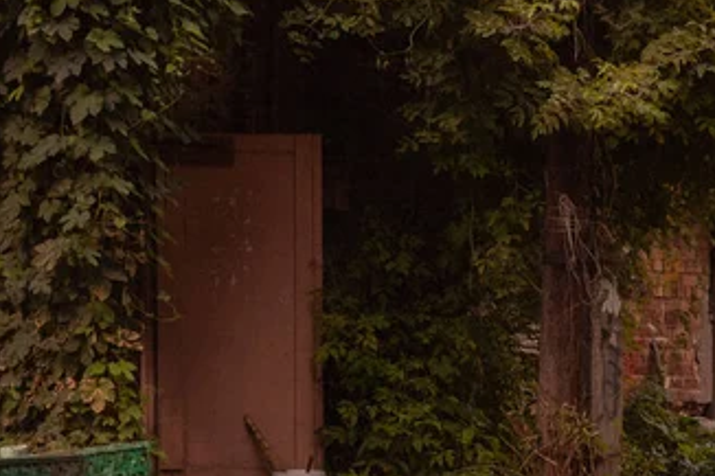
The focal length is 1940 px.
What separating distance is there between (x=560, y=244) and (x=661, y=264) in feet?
15.2

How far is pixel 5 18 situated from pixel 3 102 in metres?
0.47

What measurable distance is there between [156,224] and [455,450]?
7.95ft

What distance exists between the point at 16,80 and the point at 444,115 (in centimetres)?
250

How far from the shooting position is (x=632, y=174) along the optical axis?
11996mm

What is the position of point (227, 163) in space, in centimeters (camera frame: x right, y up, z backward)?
(-81, 46, -1207)

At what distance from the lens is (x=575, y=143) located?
37.8 ft

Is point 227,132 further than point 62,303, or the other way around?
point 227,132

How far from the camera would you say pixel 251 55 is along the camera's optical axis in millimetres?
12840

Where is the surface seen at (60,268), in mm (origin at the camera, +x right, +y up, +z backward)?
(-1599, -165, -10425)

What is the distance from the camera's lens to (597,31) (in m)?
11.3

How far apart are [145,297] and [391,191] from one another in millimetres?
1984

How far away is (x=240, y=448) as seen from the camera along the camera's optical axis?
12013 millimetres

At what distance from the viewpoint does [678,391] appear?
16138 millimetres

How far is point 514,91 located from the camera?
36.8ft

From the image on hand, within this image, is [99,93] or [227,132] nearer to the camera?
[99,93]

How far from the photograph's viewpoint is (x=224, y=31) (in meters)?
11.6

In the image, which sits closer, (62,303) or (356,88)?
(62,303)

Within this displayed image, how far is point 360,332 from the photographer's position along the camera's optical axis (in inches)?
480

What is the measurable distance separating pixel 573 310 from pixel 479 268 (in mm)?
713

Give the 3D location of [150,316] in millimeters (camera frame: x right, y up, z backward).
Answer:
(-1211, -461, -11329)
